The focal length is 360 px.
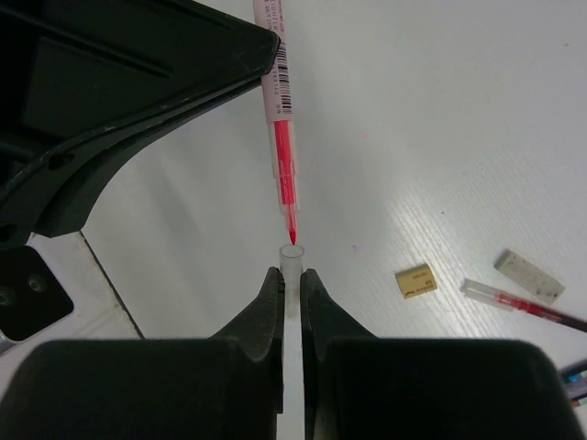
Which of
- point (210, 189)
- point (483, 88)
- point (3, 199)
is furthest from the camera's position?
point (210, 189)

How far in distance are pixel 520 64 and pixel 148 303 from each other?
0.444 m

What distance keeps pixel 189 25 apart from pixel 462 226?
295 millimetres

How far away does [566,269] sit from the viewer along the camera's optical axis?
1.038 feet

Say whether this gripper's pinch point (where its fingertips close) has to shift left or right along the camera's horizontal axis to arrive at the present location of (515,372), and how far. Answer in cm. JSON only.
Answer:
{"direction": "right", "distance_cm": 2.2}

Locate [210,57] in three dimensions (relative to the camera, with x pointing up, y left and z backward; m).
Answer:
(0.055, 0.029, -0.118)

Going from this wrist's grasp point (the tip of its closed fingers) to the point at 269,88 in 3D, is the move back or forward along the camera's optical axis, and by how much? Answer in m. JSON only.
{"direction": "back", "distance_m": 0.022}

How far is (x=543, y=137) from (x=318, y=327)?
326 millimetres

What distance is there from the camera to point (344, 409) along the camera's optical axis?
0.108ft

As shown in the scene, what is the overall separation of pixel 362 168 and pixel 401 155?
3.8cm

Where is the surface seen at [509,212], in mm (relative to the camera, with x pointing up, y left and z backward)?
(9, -191, -323)

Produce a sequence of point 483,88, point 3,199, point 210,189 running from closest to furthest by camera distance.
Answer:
point 3,199 < point 483,88 < point 210,189

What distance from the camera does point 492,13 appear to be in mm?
315

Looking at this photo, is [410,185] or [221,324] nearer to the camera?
[410,185]

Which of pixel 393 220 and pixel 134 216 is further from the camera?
pixel 134 216

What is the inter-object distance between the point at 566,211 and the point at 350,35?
0.253 metres

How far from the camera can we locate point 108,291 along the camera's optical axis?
1.365 ft

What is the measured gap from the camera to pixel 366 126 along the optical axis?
0.345 metres

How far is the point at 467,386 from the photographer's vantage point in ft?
0.104

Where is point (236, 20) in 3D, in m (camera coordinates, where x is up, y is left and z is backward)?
(0.066, 0.020, -0.117)

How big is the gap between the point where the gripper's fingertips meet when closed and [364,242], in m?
0.215

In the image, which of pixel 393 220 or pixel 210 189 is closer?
pixel 393 220

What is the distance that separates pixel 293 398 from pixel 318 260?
15.0 cm

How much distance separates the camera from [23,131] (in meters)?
0.118

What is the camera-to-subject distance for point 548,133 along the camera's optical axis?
312mm

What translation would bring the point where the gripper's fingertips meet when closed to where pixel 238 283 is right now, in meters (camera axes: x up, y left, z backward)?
(-0.042, 0.061, -0.235)

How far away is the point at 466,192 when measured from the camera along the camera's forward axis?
33.0 centimetres
